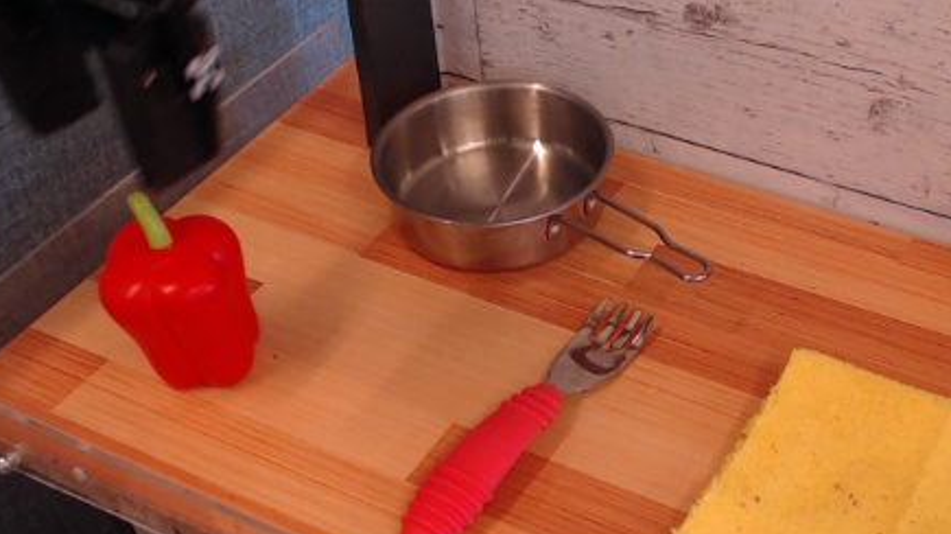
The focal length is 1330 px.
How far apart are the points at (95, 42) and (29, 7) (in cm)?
2.8
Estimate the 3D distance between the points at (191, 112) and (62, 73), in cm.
5.7
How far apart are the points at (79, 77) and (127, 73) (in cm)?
7.5
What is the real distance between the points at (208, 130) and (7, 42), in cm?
6.5
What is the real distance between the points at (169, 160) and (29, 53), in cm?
5.9
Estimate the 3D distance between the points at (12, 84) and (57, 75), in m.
0.016
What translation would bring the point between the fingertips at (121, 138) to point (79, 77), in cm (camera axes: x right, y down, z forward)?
-1.7, -2.1, 0.9
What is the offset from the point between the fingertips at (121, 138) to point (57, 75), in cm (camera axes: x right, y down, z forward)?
-2.1, -2.0, 0.2
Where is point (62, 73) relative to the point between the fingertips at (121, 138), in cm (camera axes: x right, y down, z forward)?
-2.0, -2.1, 0.3
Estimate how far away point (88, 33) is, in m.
0.379
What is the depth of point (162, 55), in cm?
36.3
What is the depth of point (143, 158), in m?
0.386
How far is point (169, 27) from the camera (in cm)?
35.7
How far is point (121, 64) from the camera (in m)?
0.360
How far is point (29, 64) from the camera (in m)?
0.406
